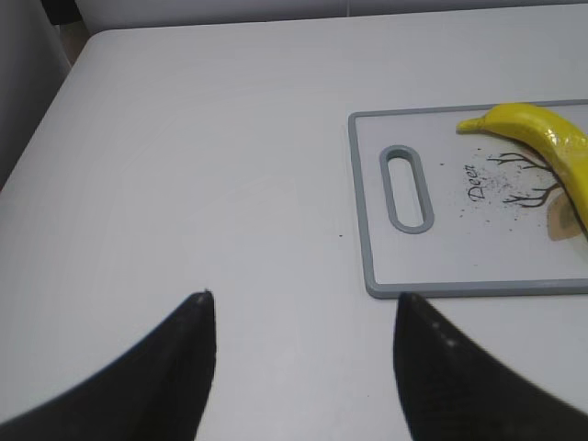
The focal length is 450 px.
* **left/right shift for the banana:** right by 223 millimetres
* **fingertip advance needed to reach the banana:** 332 millimetres
